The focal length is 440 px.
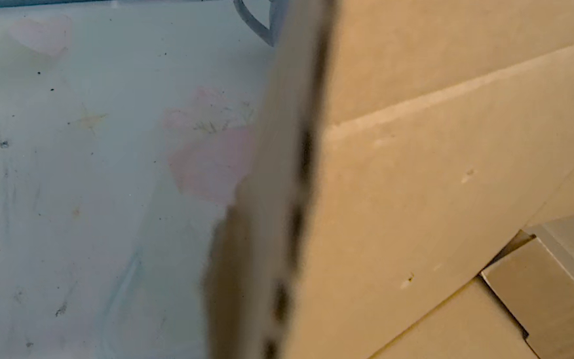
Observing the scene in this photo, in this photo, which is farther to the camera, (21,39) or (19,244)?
(21,39)

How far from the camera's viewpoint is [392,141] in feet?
0.310

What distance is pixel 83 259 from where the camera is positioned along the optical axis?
0.273 metres

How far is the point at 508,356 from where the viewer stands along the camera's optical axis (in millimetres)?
346

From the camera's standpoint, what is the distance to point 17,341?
0.238 m

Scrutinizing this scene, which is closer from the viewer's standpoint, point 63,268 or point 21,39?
point 63,268

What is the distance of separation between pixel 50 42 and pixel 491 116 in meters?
0.349

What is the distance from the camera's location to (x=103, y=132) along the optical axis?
1.054 feet

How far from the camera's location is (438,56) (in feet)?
0.268

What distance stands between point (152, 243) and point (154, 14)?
220mm

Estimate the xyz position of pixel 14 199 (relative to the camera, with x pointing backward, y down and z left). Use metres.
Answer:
(-0.275, 0.013, 0.184)

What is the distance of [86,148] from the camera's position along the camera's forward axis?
0.310 m

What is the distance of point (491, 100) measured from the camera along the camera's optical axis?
0.116 meters

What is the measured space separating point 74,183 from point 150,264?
7.8cm

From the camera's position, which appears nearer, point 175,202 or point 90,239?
point 90,239

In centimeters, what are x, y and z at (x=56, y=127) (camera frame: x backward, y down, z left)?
(-30.9, -3.6, 17.6)

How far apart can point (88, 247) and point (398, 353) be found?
0.216m
